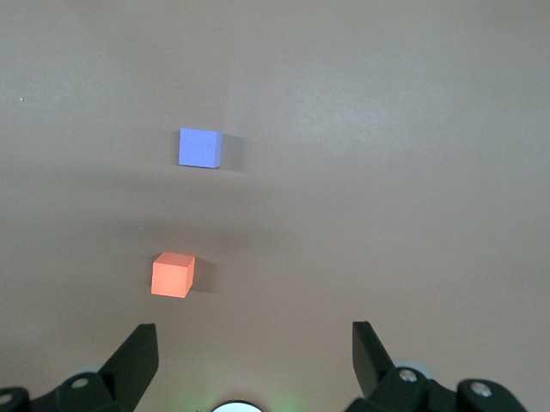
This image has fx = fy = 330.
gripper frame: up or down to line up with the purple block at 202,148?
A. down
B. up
B. up
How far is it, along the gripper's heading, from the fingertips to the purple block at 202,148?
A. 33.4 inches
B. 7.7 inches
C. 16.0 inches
C. 16.0 inches
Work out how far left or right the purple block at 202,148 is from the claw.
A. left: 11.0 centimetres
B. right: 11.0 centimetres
A. left: 11.0 centimetres
